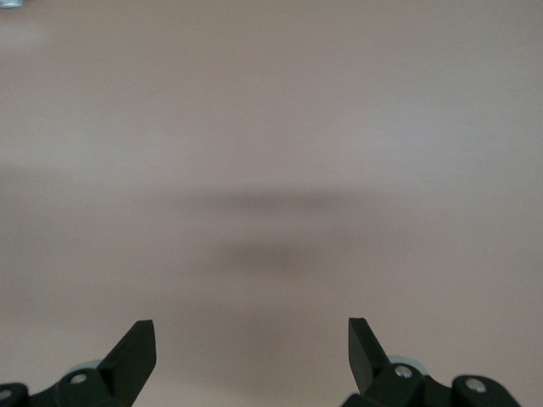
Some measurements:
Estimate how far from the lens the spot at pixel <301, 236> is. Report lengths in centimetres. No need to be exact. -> The distance between the lens and the spot at pixel <301, 236> is 48 cm.
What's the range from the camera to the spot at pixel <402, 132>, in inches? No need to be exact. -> The depth of the spot at pixel <402, 132> is 17 in.
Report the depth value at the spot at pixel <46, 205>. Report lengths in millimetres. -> From the lens, the spot at pixel <46, 205> is about 569 mm away.
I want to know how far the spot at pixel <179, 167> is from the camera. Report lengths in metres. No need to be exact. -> The range from the camera to the spot at pixel <179, 167> is 0.51 m.
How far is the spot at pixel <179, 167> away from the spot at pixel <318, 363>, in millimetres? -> Measured point to point, the spot at pixel <179, 167> and the spot at pixel <318, 363> are 365 mm apart.
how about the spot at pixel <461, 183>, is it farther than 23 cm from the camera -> Yes
